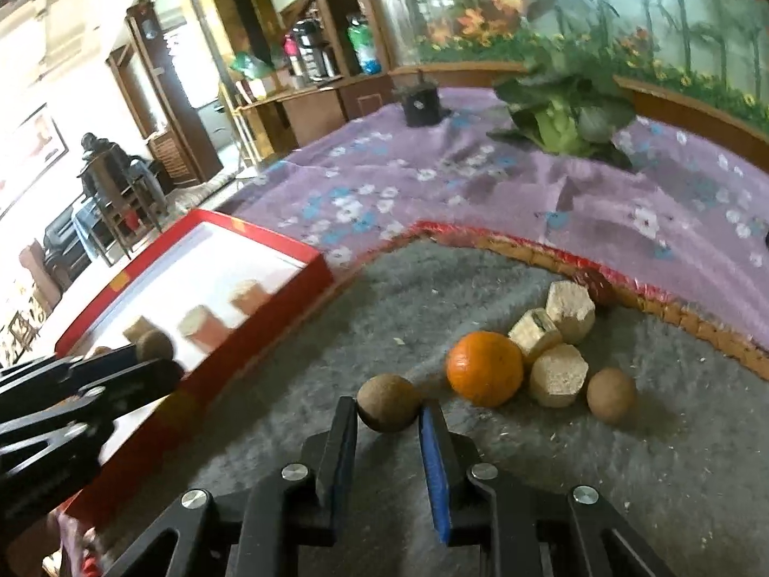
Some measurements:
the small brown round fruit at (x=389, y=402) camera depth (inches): 4
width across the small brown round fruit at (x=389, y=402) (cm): 2
